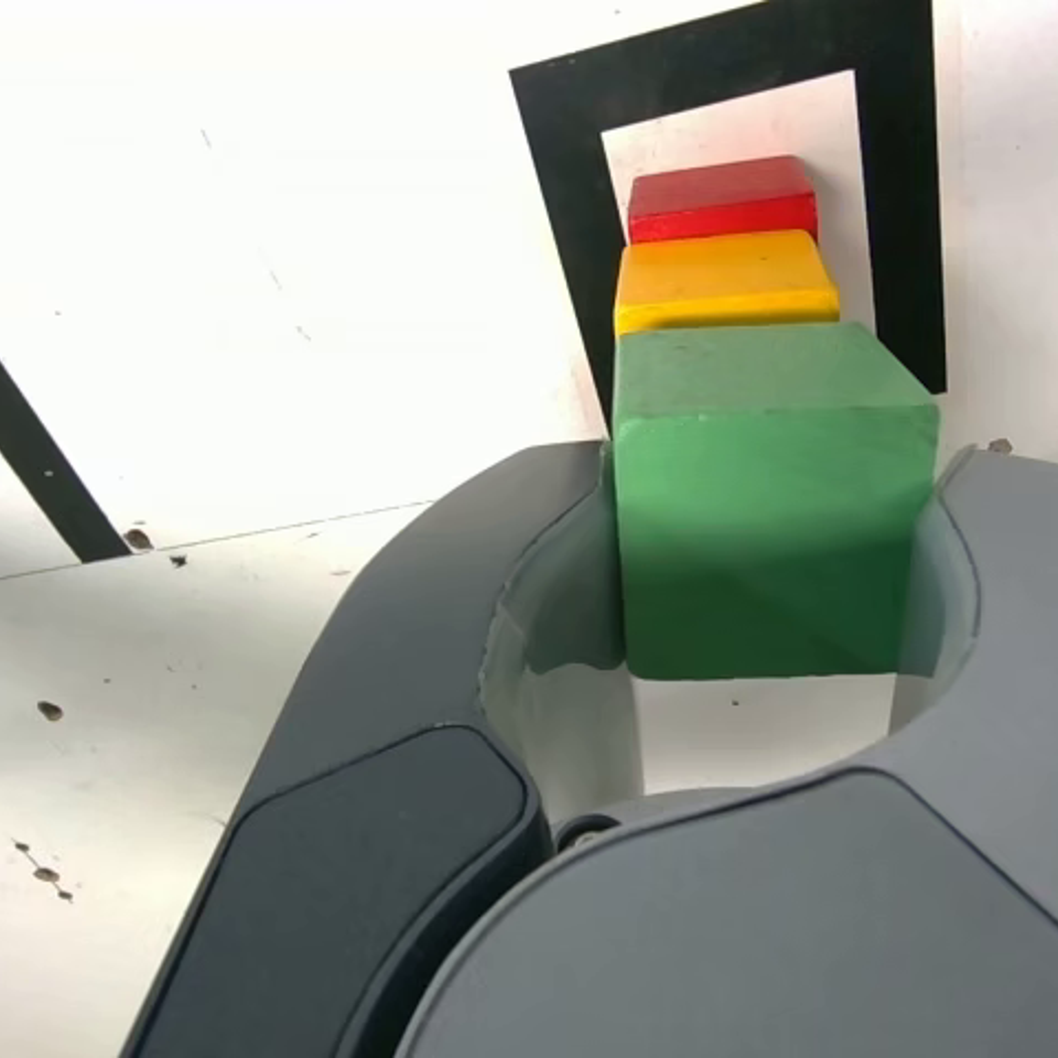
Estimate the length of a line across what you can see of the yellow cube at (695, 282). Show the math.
Actual size ≈ 3.9 cm
Edges: (617, 288), (828, 273)
Size in pixels = √((828 - 617)² + (288 - 273)²) = 212 px
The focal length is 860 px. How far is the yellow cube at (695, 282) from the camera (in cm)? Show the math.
Distance from the camera = focal length · actual size / size in pixels = 860 · 3.9 / 212 = 15.8 cm
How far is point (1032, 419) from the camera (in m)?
0.246
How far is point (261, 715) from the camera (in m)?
0.329
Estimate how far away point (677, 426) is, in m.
0.098
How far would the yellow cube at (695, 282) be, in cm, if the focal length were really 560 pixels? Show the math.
Distance from the camera = focal length · actual size / size in pixels = 560 · 3.9 / 212 = 10.3 cm
